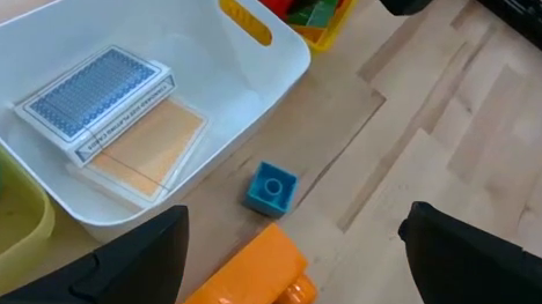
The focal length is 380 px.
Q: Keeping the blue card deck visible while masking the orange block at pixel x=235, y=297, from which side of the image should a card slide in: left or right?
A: right
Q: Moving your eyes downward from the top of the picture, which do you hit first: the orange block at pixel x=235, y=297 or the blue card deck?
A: the blue card deck
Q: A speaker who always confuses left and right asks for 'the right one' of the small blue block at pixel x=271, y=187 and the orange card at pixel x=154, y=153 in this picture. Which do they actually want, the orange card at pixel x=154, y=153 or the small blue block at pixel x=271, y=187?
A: the orange card
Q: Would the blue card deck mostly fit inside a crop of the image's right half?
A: no
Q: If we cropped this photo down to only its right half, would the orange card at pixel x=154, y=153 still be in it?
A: no
